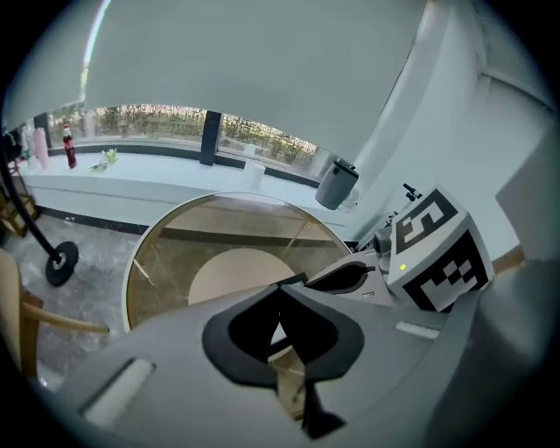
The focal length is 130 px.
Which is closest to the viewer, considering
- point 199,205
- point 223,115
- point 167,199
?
point 199,205

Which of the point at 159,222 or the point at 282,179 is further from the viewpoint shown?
the point at 282,179

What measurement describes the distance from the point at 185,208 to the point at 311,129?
2.382 ft

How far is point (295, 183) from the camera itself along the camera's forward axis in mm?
948

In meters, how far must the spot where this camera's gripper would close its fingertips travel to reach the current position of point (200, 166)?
0.787

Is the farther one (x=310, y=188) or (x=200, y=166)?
(x=310, y=188)

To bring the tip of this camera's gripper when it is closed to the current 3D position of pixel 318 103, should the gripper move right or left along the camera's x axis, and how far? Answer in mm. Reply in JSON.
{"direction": "right", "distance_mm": 195}

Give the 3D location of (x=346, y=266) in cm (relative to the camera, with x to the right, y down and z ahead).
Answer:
(8.5, 5.8, 15.4)

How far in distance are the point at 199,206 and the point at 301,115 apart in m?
0.659

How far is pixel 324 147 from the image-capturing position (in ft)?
2.373

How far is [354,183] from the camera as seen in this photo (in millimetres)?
743

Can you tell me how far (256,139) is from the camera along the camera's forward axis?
0.806 m

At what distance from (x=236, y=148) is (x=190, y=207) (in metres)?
0.657

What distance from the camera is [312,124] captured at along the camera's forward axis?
622 millimetres

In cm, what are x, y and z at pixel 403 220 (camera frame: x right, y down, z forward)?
(11.4, -0.1, 9.6)

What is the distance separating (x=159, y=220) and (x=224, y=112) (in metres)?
0.561

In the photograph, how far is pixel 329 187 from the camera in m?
0.794

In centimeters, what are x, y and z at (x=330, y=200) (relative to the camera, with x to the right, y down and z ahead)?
(32.2, -13.5, 82.0)

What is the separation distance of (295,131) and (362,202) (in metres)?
0.639

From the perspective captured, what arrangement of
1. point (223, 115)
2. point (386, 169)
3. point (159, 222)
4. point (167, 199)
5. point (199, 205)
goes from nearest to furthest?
1. point (159, 222)
2. point (199, 205)
3. point (167, 199)
4. point (223, 115)
5. point (386, 169)

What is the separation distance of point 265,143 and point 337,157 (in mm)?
505

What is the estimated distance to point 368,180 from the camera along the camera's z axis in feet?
2.572

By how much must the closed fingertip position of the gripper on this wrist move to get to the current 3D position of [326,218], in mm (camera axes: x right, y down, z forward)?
(301, -75, 744)

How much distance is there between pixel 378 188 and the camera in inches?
29.29

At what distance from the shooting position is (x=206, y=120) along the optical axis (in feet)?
1.713

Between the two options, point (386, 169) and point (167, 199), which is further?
point (386, 169)
